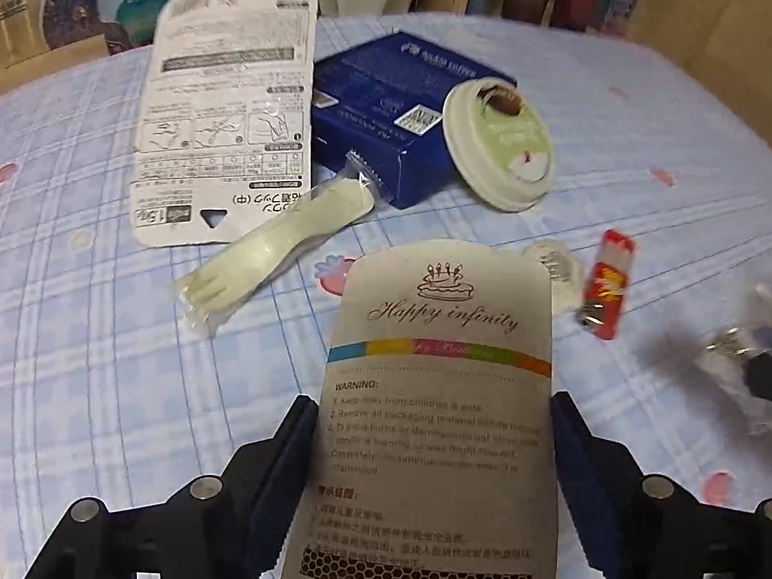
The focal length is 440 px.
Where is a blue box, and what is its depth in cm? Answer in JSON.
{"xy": [390, 117], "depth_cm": 25.2}
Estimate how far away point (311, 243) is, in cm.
22.3
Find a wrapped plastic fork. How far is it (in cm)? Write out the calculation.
Location: (282, 246)
Edge pixels: (259, 225), (290, 266)
Size in the image = sqrt((290 - 259)^2 + (266 - 225)^2) = 51 px
True size ≈ 2.5 cm
Distance = focal length * true size / size in the image = 440 * 2.5 / 51 = 21.6 cm
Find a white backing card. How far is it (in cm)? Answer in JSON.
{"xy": [231, 109], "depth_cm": 22.1}
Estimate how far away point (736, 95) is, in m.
0.624
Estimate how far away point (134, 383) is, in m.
0.165
